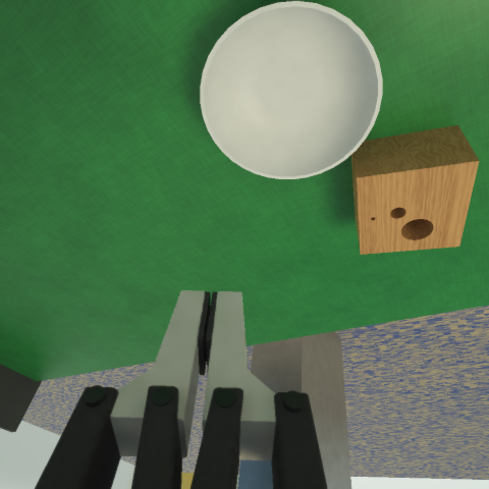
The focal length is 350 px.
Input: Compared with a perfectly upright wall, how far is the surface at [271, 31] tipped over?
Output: approximately 52°
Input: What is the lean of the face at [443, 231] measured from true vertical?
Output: approximately 90°
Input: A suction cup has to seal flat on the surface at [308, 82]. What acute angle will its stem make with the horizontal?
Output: approximately 90°
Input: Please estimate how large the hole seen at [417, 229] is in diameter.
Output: approximately 0.03m
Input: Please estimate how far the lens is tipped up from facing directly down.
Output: approximately 47°
